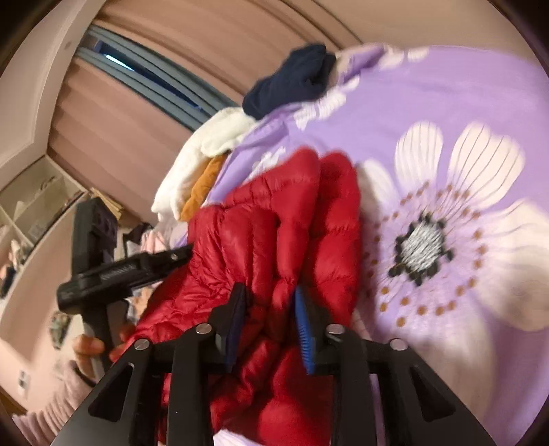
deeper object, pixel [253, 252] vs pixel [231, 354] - Pixel [253, 252].
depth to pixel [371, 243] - 15.9 cm.
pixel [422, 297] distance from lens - 10.5 cm.
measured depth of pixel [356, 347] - 6.8 cm.
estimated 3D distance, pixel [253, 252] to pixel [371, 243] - 9.5 cm.
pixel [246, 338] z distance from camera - 10.3 cm.
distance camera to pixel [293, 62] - 40.7 cm.
